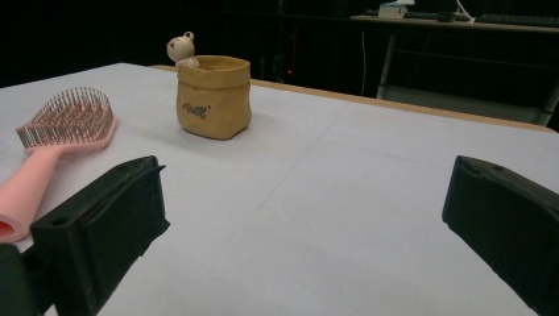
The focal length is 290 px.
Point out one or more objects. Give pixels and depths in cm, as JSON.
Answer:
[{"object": "tan pot", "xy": [212, 98], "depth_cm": 29.4}]

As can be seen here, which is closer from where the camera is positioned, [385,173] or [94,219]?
[94,219]

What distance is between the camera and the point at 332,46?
164.8 centimetres

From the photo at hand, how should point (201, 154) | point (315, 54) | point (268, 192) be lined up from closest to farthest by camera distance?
point (268, 192), point (201, 154), point (315, 54)

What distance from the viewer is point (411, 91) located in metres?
1.62

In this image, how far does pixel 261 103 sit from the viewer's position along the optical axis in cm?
42.9

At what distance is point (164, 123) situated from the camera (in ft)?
1.16

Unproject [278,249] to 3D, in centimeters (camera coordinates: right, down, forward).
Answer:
(0.0, 6.0, 18.6)

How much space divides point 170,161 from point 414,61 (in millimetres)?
1655

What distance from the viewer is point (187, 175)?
0.843ft

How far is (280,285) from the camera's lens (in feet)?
0.54

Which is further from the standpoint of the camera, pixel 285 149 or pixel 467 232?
pixel 285 149

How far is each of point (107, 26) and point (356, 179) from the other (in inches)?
57.84

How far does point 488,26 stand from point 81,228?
3.859ft

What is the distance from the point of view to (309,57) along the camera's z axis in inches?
75.45

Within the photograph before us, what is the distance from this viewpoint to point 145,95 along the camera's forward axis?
0.45 m

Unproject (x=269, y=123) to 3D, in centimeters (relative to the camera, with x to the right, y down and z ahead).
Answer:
(-1.2, -4.4, 36.4)
